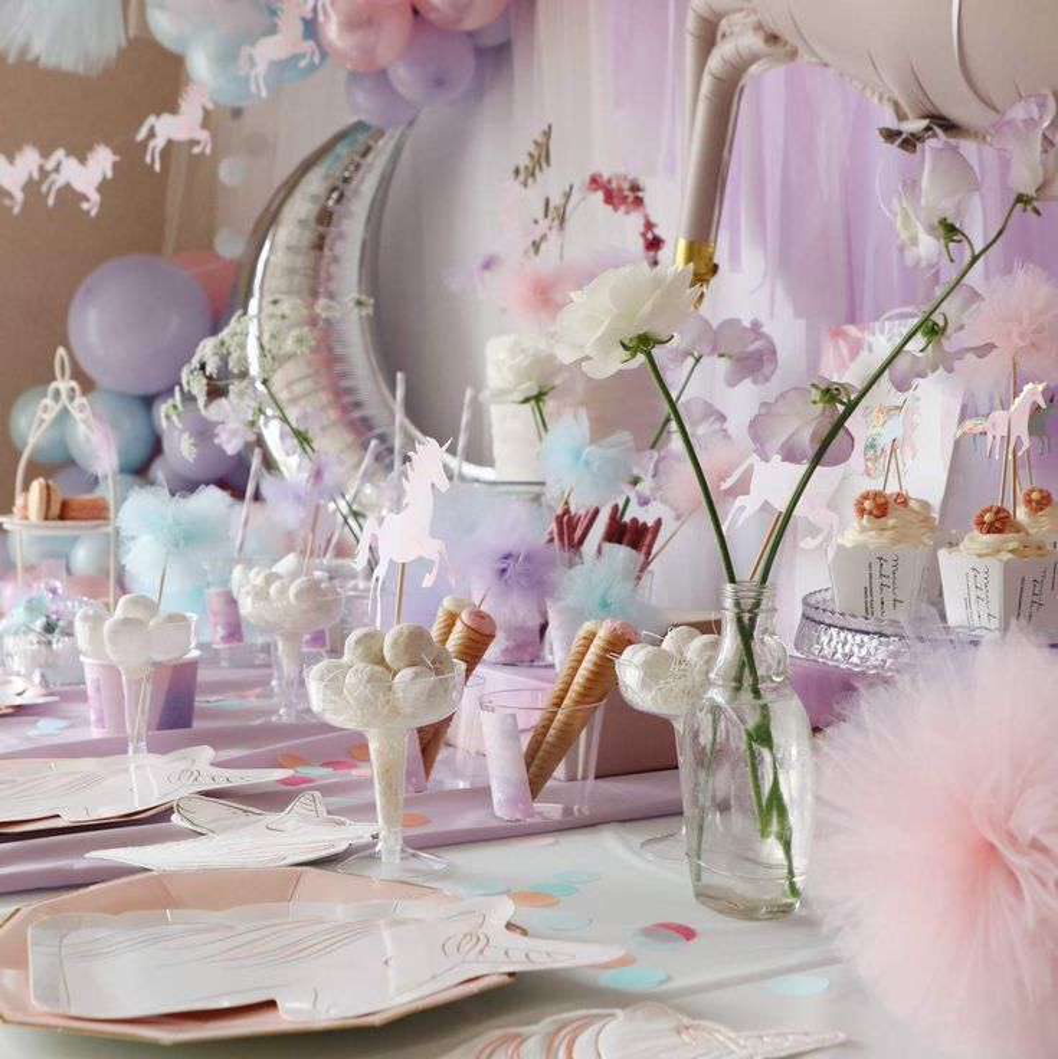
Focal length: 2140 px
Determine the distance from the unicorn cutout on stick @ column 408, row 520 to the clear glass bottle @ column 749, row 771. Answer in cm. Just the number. 31.8
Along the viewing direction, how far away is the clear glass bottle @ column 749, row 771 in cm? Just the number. 106.3
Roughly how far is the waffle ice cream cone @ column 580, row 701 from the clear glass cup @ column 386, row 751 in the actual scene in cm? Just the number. 16.0
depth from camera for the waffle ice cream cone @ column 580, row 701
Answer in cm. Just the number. 126.9
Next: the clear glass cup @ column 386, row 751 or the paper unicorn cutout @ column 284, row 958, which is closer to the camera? paper unicorn cutout
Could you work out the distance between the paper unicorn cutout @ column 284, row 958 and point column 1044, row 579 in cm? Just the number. 57.1
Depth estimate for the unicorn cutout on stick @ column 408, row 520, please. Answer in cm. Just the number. 129.1
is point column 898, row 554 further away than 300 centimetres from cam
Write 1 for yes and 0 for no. 0
